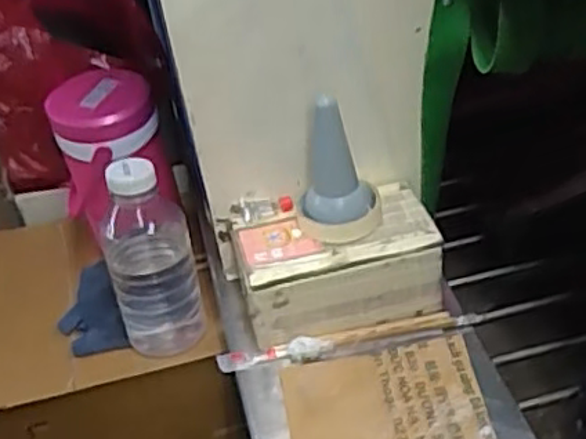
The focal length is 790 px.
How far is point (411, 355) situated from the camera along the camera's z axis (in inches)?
29.82

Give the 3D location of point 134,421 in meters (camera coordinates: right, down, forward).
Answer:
(-0.190, 0.245, 0.955)

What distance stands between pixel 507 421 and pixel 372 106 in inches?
13.24

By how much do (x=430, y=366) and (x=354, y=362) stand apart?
0.074 m

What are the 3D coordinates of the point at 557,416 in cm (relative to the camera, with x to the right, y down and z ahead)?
(30.2, 22.4, 87.2)

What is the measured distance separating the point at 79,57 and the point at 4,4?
14.2 cm

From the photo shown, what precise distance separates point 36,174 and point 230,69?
0.493 metres

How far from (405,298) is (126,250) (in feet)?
1.062

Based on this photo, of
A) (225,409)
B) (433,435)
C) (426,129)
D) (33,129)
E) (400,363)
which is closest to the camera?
(433,435)

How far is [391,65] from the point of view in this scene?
0.780 m

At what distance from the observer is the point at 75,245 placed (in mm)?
1057

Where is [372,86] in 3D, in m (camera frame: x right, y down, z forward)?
(0.079, -0.131, 0.791)

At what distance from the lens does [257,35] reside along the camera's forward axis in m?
0.762

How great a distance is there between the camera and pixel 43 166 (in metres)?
1.147

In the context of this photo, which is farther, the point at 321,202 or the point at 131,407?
the point at 131,407

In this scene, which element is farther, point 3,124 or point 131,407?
point 3,124

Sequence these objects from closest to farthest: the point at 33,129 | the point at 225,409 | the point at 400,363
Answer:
the point at 400,363, the point at 225,409, the point at 33,129

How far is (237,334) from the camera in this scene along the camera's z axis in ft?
3.055

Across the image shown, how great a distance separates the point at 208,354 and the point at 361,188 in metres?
0.281

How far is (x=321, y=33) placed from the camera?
29.64 inches

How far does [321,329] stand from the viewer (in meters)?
0.784

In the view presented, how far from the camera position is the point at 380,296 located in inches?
30.98

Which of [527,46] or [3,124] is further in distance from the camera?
[3,124]
